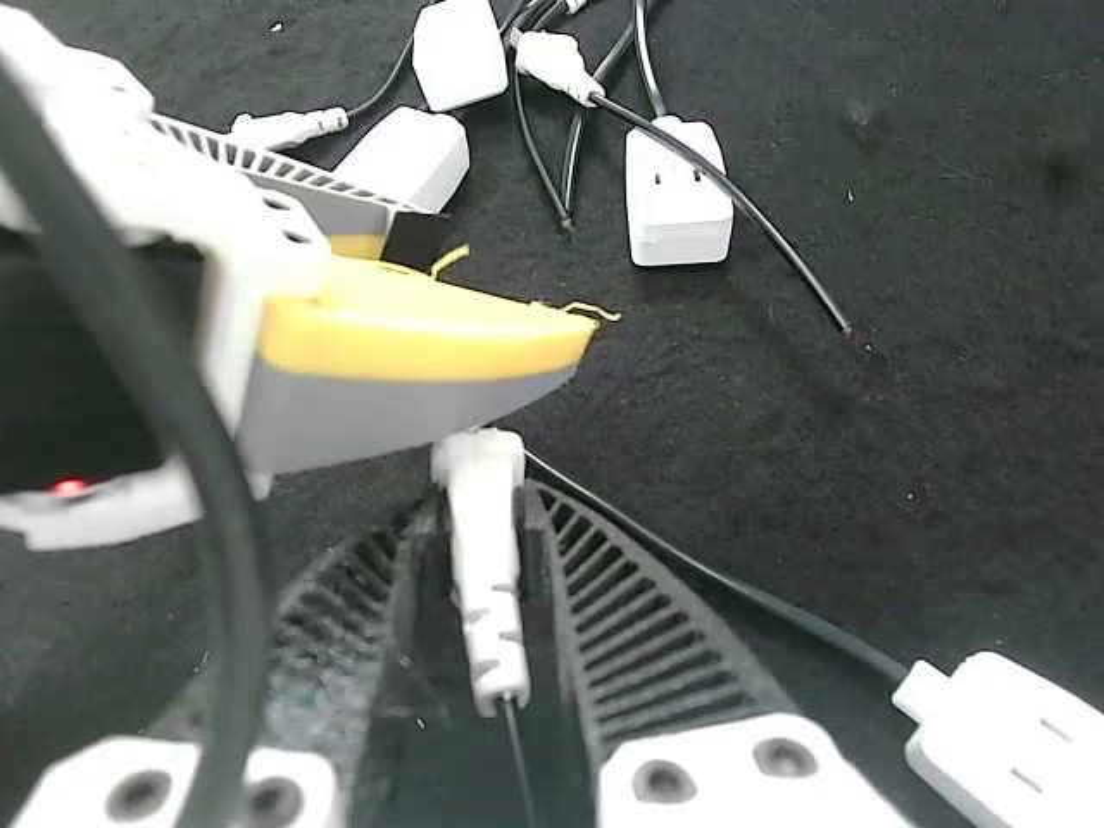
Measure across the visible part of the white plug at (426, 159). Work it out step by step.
Actual span ≈ 3.3 cm
Opposite edges: (366, 136), (464, 174)
Apparent span = √((464 - 366)² + (174 - 136)²) = 105 px
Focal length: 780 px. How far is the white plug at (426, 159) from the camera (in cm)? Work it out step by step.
Depth = focal length × actual span / apparent span = 780 × 3.3 / 105 = 24.5 cm
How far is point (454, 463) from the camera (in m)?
0.124
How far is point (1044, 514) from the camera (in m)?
0.193
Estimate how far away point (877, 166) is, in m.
0.259
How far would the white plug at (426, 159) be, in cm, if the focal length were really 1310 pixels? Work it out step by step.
Depth = focal length × actual span / apparent span = 1310 × 3.3 / 105 = 41.2 cm
